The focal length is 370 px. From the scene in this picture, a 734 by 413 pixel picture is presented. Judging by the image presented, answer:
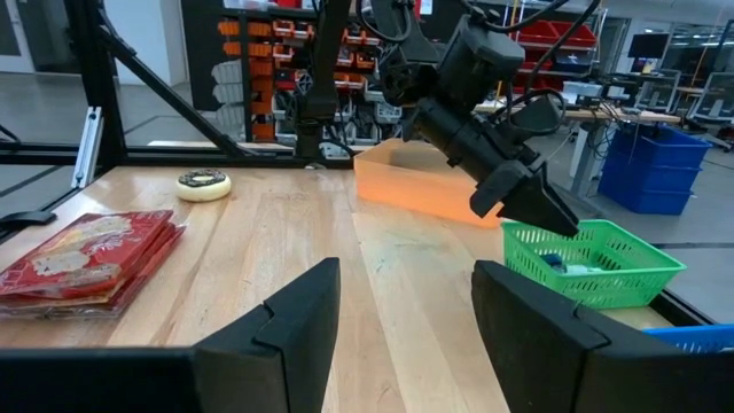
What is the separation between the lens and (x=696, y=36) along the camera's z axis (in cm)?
395.8

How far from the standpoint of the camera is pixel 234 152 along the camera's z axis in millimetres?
739

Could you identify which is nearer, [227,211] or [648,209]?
[227,211]

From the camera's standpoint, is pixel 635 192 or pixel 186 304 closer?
pixel 186 304

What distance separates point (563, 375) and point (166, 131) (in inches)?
144.71

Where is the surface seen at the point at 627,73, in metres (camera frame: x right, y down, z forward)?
(2.434, -1.261, 3.452)

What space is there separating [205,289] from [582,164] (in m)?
3.20

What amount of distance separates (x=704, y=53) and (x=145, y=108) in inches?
233.91

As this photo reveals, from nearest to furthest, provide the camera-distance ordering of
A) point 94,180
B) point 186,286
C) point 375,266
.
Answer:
point 186,286, point 375,266, point 94,180

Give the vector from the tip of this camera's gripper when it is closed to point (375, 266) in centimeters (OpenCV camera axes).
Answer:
(-0.3, 5.2, 33.9)

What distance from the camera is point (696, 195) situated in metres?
3.29

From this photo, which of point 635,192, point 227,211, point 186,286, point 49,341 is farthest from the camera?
point 635,192

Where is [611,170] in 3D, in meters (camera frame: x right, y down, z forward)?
(1.946, -0.301, 2.949)

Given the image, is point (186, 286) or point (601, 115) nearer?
point (186, 286)

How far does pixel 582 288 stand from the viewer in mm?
368

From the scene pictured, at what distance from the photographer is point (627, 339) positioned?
6.0 centimetres

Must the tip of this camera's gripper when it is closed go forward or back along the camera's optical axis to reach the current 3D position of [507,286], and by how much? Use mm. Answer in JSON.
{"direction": "back", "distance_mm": 25}

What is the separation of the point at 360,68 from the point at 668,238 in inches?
92.38

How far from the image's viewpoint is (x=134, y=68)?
25.62 inches

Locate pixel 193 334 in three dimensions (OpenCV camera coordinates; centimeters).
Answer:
(-15.7, 11.2, 32.7)

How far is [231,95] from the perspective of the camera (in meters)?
2.76

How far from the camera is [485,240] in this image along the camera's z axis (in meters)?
0.53

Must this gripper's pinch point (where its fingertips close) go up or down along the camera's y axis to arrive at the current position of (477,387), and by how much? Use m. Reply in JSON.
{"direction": "down", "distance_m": 0.126}

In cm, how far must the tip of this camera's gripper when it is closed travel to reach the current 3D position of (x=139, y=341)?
30.8

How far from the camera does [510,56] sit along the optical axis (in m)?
0.34

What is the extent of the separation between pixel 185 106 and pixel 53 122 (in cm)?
330.7

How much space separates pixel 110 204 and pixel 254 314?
60.6cm
